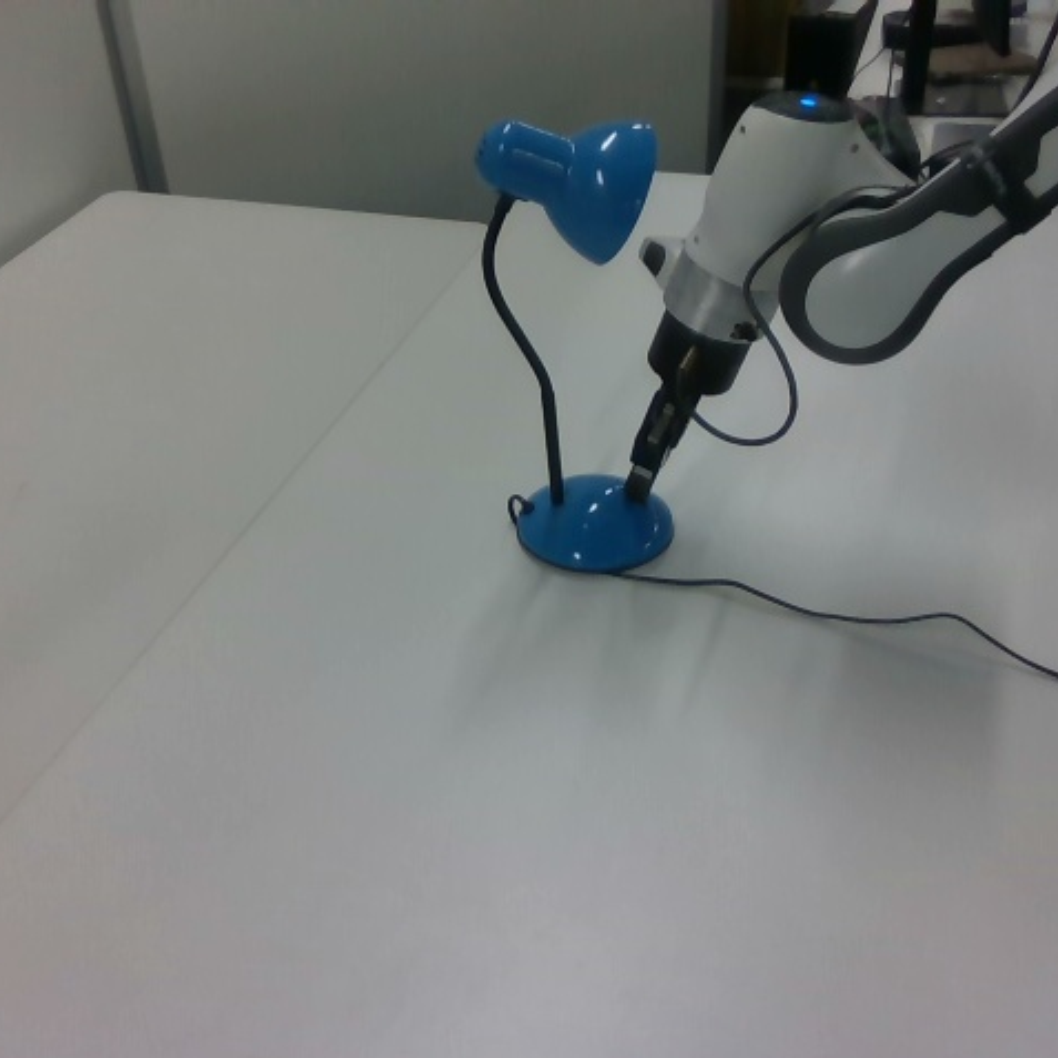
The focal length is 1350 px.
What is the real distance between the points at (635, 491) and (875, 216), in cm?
34.1
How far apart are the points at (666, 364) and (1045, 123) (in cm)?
33.2
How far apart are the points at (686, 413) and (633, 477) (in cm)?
8.2
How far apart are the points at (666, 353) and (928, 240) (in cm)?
24.4
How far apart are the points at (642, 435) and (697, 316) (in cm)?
10.7
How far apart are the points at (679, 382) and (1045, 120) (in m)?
0.331
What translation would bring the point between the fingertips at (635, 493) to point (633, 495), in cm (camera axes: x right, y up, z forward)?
-0.3, -0.2, -1.3
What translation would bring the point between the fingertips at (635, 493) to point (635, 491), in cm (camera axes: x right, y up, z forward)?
-0.2, 0.1, -1.7
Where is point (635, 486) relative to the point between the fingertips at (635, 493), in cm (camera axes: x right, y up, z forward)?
-0.2, 0.5, -1.8
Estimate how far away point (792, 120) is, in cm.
94.2
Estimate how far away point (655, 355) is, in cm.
108.1
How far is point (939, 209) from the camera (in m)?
0.865
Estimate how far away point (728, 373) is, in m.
1.068
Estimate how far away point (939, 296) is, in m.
0.891
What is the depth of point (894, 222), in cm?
87.8
